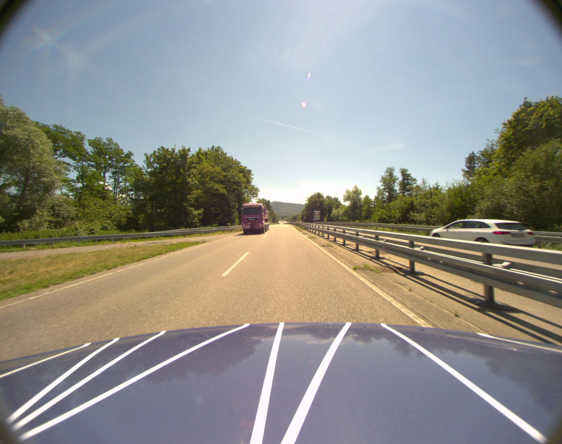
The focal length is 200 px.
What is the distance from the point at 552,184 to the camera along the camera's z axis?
12.6 meters

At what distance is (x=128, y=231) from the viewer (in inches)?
791

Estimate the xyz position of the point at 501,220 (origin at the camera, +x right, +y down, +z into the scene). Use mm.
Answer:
(17761, -325, 15998)

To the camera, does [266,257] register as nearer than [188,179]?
Yes

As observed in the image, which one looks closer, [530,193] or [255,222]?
[530,193]

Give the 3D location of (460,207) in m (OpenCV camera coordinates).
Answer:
(17.74, -1.68, 19.63)

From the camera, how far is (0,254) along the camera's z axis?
12.6m

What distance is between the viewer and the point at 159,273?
261 inches

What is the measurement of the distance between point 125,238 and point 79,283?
44.4 feet

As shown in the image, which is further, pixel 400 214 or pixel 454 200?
pixel 400 214

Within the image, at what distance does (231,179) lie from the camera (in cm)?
3495

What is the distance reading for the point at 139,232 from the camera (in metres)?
19.8

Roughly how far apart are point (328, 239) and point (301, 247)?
4.18 metres

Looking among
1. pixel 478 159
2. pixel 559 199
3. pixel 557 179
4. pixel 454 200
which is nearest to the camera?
pixel 559 199

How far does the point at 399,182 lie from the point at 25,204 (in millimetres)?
71919

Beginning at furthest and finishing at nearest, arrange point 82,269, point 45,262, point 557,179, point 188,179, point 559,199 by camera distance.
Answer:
point 188,179 > point 557,179 > point 559,199 > point 45,262 > point 82,269

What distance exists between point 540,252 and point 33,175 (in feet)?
143

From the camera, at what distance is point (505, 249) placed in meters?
8.34

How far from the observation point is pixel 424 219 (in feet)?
77.6

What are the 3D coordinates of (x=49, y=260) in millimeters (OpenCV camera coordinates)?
(-10981, 1701, 9319)

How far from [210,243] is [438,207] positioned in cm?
2689

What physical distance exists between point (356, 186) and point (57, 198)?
80.9 metres

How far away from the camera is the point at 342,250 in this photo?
1038 centimetres
